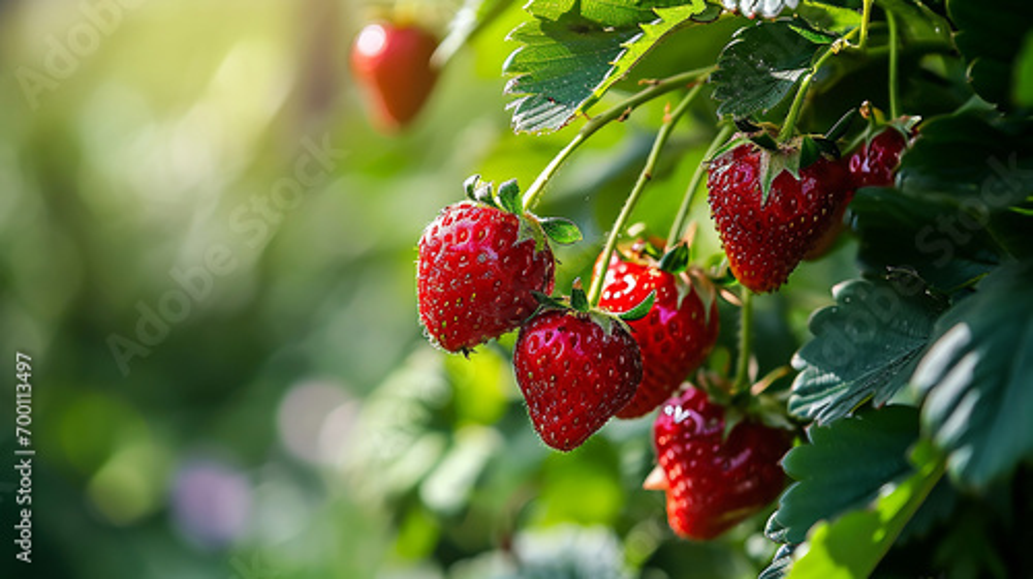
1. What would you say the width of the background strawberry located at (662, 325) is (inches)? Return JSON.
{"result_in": 1.1}
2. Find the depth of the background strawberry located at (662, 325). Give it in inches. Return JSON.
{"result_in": 17.2}
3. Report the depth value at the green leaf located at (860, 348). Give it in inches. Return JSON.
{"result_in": 15.2}
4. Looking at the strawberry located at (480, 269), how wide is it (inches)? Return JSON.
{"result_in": 1.3}
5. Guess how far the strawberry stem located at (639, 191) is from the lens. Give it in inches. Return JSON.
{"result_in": 16.4}
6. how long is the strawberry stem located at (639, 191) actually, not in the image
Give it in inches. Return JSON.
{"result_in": 2.3}
